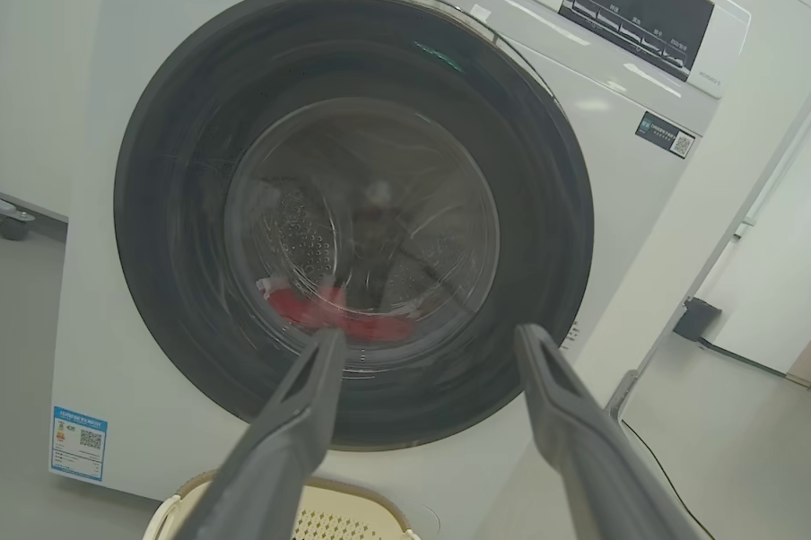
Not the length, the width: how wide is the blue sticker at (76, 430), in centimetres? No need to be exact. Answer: 6 centimetres
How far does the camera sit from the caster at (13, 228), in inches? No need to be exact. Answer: 34 inches
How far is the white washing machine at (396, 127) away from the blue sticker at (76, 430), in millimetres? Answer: 493 millimetres
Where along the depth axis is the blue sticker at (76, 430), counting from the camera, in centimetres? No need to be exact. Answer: 49 centimetres
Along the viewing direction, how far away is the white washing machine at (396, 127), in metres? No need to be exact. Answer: 0.43 metres
